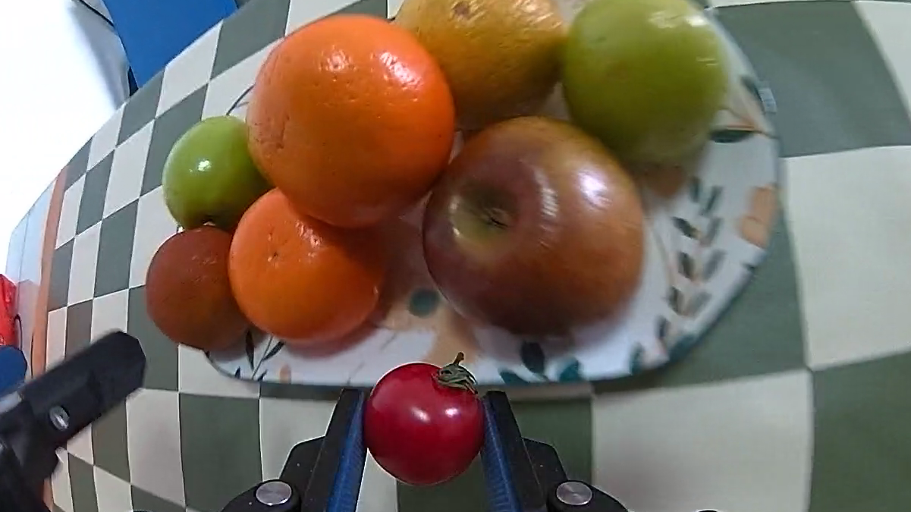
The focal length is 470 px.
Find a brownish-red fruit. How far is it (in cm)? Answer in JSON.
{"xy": [190, 304], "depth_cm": 20.1}
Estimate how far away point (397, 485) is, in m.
0.203
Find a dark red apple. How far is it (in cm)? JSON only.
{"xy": [532, 218], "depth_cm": 12.3}
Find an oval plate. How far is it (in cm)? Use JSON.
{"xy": [709, 212], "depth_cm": 14.4}
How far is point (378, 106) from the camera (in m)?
0.128
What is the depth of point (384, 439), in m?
0.110
